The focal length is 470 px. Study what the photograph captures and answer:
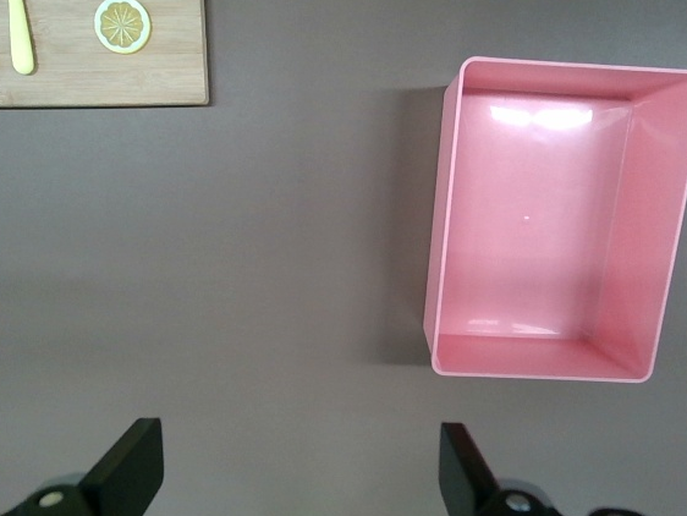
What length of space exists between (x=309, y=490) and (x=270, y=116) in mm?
494

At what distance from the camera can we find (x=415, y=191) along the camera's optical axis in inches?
22.34

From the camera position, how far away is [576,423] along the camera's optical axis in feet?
2.071

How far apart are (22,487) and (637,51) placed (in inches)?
37.53

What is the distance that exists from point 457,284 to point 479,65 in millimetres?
255

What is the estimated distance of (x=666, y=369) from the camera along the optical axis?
2.029 feet

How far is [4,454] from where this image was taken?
2.043 feet

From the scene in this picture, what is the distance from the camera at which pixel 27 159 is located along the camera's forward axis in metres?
0.549

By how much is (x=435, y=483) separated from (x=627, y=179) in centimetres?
46.1

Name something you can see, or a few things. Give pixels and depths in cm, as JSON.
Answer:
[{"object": "empty bin", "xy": [437, 269], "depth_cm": 52.7}]

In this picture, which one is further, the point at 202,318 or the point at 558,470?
the point at 558,470

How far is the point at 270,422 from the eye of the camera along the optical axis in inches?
24.49

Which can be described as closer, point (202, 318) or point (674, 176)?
point (674, 176)

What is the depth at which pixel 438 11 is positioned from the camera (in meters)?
0.528

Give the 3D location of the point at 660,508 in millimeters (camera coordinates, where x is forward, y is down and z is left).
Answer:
(658, 348, -441)

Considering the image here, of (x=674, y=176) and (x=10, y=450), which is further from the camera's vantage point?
(x=10, y=450)

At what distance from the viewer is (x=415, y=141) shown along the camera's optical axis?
0.556m

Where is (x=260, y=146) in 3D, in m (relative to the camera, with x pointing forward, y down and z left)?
(0.553, -0.131, 0.097)
